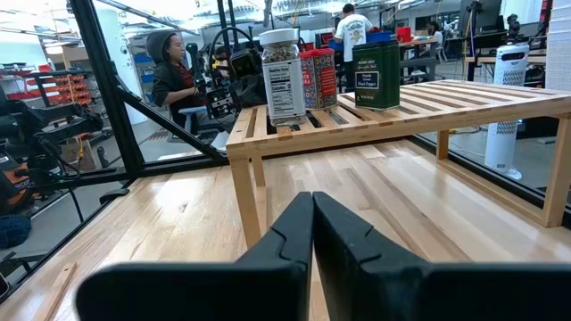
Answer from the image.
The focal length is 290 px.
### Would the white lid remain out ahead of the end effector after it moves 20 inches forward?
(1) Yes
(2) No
2

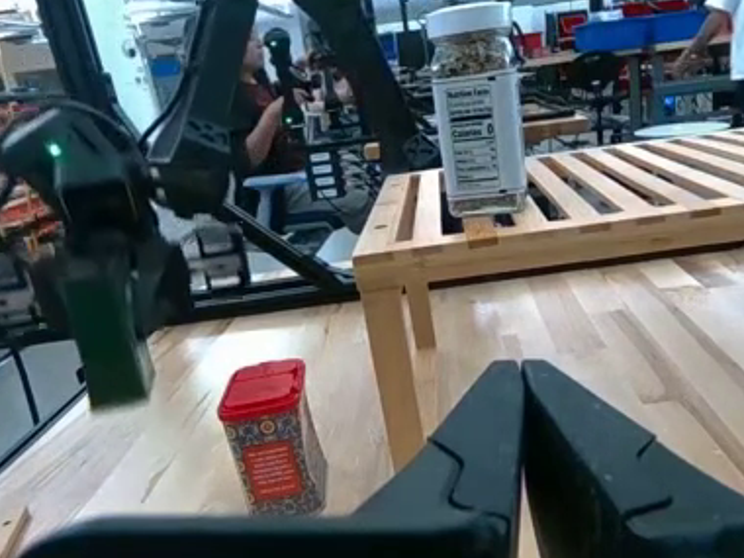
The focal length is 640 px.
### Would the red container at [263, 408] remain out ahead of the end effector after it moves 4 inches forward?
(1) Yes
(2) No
1

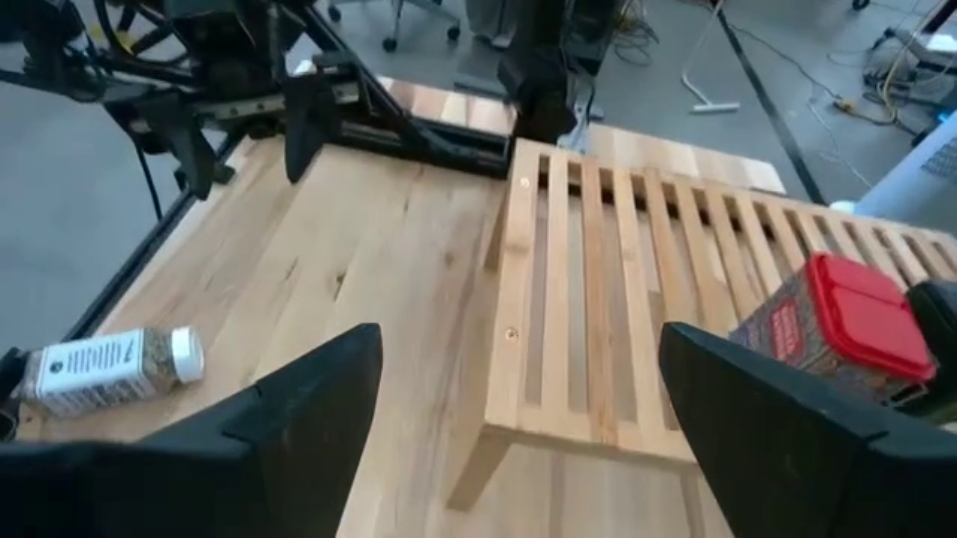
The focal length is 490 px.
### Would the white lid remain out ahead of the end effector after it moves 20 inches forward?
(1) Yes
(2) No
2

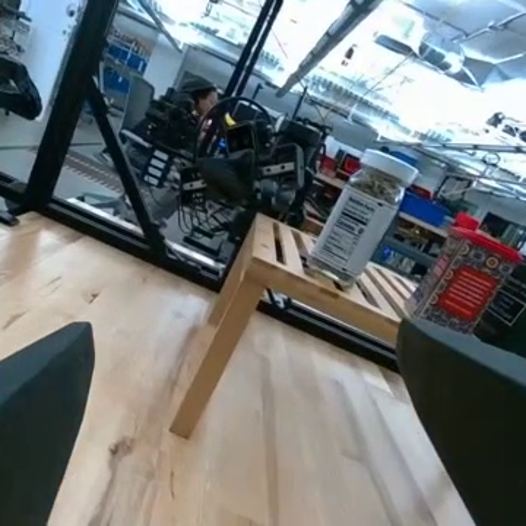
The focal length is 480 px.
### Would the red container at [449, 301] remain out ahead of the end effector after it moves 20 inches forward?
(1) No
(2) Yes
1

